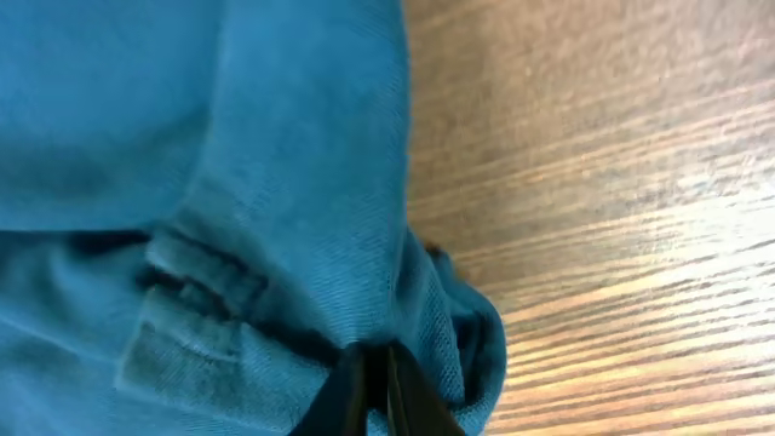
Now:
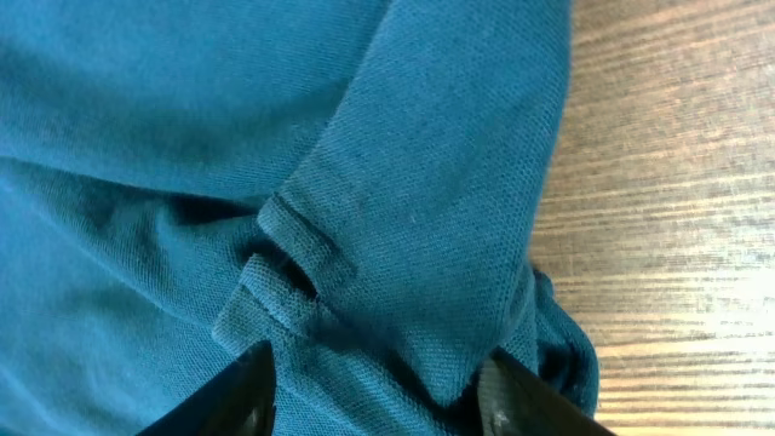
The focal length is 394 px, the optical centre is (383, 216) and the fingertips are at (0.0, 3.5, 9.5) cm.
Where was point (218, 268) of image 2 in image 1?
[123, 300]
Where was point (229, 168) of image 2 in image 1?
[117, 199]
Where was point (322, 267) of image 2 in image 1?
[231, 285]
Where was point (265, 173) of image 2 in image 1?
[155, 198]
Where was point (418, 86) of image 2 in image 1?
[273, 96]
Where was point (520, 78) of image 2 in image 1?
[362, 72]
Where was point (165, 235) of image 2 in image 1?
[64, 275]
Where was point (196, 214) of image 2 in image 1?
[93, 246]
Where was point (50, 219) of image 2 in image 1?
out of view
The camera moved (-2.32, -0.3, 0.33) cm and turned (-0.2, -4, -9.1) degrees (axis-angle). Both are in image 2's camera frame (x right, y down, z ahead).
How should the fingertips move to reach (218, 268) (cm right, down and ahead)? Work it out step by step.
Same point in image 1: (123, 300)
Lens distortion: small
Without the rotation = (123, 300) rotated by (0.2, 4, 9.1) degrees = (152, 257)
Shift in x = 152 - 218 = -66 px
Pixels from centre = 152 - 383 = -231 px
Depth = (focal length · move right - pixels from centre · move ahead) / shift = (394 · (-2.32) - (-231) · 0.33) / (-66) = (-914.08 - (-76.23)) / (-66) = -837.85 / (-66) = 12.7 cm
Right of the camera = (x - centre x) · depth / focal length = (218 - 383) · 12.7 / 394 = -5.3 cm
Down from the camera = (y - centre y) · depth / focal length = (268 - 216) · 12.7 / 394 = 1.7 cm
Offset = (right, down, depth) - fingertips = (-5.3, 1.7, 12.7) - (0.0, 3.5, 9.5) = (-5.3, -1.8, 3.2) cm
Between the fingers? no
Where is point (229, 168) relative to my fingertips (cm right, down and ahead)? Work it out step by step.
Same point in image 1: (117, 199)
Lens distortion: small
Without the rotation = (117, 199) rotated by (0.2, 4, 9.1) degrees = (161, 160)
Shift in x = 161 - 229 = -68 px
Pixels from centre = 161 - 383 = -222 px
Depth = (focal length · move right - pixels from centre · move ahead) / shift = (394 · (-2.32) - (-222) · 0.33) / (-68) = (-914.08 - (-73.26)) / (-68) = -840.82 / (-68) = 12.4 cm
Right of the camera = (x - centre x) · depth / focal length = (229 - 383) · 12.4 / 394 = -4.8 cm
Down from the camera = (y - centre y) · depth / focal length = (168 - 216) · 12.4 / 394 = -1.5 cm
Offset = (right, down, depth) - fingertips = (-4.8, -1.5, 12.4) - (0.0, 3.5, 9.5) = (-4.8, -5.0, 2.9) cm
Between the fingers? no
